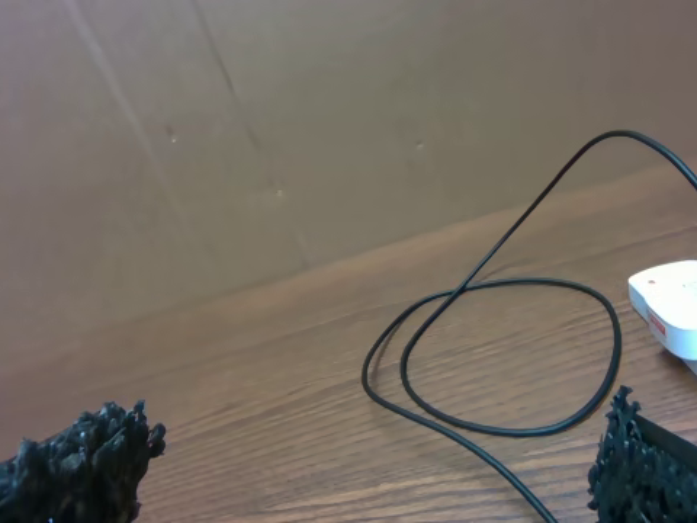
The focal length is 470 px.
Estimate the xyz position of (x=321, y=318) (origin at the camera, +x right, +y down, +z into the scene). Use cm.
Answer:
(-3.0, 6.5, 53.6)

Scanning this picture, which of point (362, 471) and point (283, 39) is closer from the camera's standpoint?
point (362, 471)

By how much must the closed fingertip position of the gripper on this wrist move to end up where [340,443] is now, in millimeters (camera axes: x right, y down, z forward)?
(-11, 103, 262)

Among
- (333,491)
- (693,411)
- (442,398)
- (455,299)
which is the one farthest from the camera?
(455,299)

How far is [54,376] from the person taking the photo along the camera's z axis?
0.67 meters

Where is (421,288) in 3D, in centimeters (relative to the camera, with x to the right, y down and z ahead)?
(8.1, 2.9, 51.3)

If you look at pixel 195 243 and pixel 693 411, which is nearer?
pixel 693 411

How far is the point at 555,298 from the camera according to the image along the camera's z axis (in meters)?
0.41

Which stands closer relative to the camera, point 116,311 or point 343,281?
point 343,281

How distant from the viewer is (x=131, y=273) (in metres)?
0.71

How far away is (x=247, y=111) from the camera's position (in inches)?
23.39

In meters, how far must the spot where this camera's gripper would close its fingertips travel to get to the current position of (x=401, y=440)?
0.26

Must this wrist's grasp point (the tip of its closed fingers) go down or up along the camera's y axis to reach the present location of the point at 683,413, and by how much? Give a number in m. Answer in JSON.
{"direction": "down", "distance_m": 0.057}

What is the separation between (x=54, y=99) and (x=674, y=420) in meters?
0.72

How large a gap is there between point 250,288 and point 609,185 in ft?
1.64

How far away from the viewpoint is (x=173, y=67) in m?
0.58

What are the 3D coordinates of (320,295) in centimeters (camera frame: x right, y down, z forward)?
(-3.4, 4.2, 59.0)

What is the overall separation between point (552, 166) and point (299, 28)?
353 mm

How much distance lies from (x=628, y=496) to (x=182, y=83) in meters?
0.62

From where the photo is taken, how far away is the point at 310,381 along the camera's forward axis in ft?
1.45

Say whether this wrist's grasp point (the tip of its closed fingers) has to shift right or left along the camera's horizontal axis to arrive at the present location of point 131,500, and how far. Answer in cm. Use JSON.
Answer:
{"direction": "left", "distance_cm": 4.7}

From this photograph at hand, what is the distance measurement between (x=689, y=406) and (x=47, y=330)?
0.84 m

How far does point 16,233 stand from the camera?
695mm

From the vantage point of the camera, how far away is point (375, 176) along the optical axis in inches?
24.23

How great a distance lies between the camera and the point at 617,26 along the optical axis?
51.5cm

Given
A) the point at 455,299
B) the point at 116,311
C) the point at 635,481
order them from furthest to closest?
the point at 116,311 → the point at 455,299 → the point at 635,481

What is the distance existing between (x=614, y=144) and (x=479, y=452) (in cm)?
46.5
